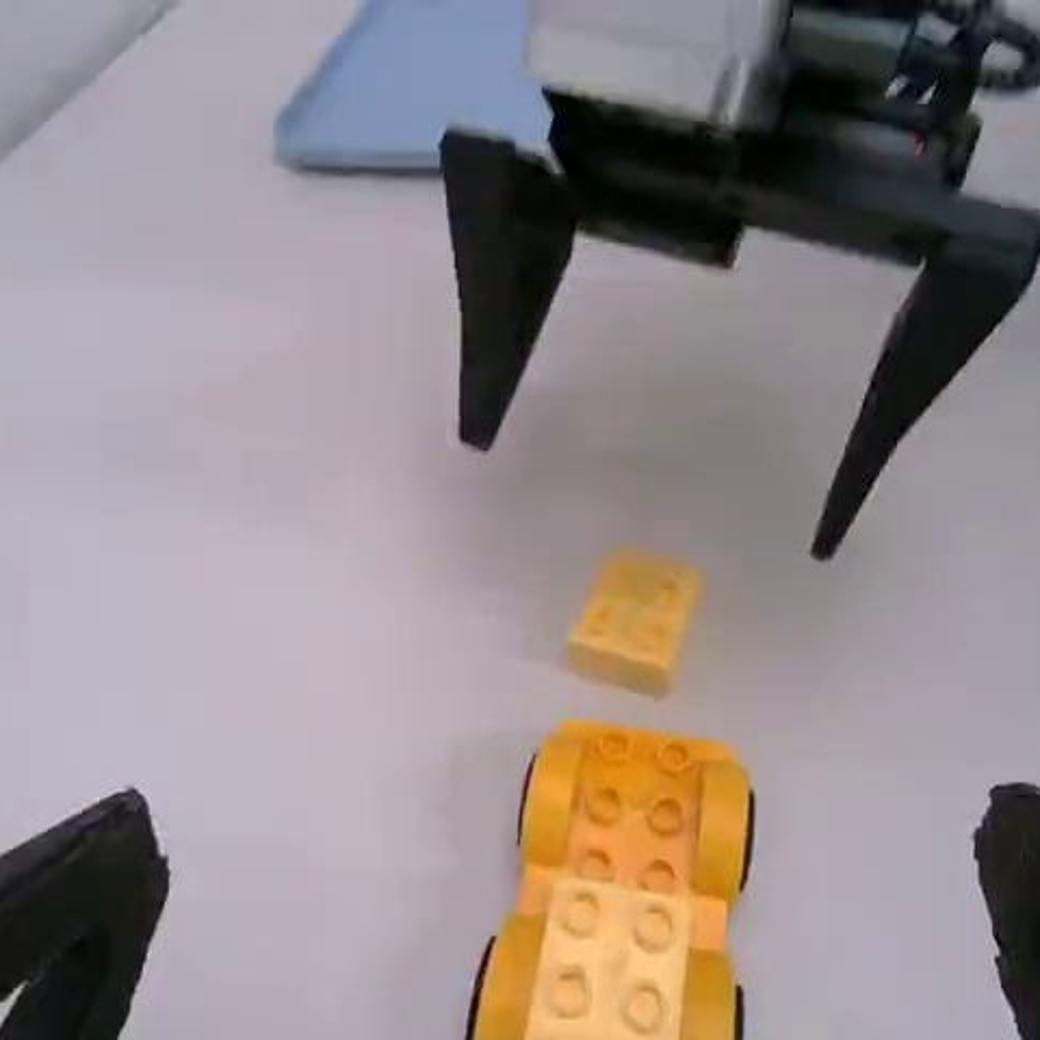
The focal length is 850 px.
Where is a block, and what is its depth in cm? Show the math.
Pixel: (629, 633)
Opposite edges: (614, 683), (653, 555)
Apparent span = sqrt((653 - 614)**2 + (683 - 555)**2) = 134 px
Physical span ~ 4.3 cm
Distance from the camera = focal length * physical span / apparent span = 850 * 4.3 / 134 = 27.3 cm
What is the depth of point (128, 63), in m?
0.57
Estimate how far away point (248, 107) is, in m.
0.52
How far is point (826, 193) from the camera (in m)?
0.18
